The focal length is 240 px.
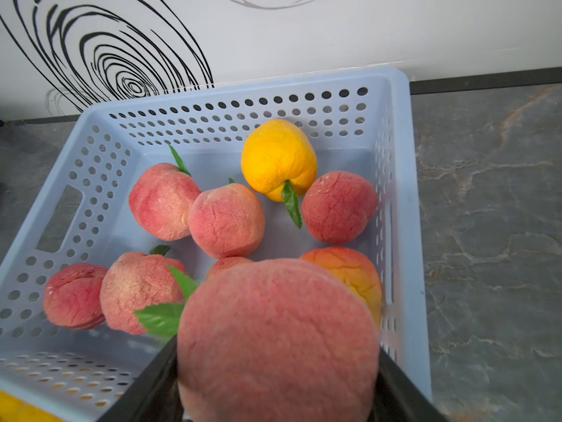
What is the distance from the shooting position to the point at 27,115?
49.1cm

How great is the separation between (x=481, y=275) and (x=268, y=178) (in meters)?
0.19

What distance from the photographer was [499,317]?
18.2cm

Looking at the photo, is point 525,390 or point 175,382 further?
point 525,390

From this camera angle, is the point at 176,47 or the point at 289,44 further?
the point at 176,47

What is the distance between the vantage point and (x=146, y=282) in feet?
0.64

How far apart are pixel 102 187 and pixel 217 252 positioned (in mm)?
197

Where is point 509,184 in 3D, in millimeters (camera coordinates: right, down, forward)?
(199, -22, 214)

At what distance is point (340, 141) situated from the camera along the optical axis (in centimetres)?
25.1

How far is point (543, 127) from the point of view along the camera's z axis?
0.738ft

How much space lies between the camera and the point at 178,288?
0.20m

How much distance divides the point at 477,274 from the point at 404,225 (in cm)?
10.8

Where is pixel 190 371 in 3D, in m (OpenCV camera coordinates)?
(-0.025, 0.041, 0.064)

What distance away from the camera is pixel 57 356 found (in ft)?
0.71

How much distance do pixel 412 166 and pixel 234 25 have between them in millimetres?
265

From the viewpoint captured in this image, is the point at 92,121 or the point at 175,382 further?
the point at 92,121

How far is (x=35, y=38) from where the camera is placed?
1.102 feet
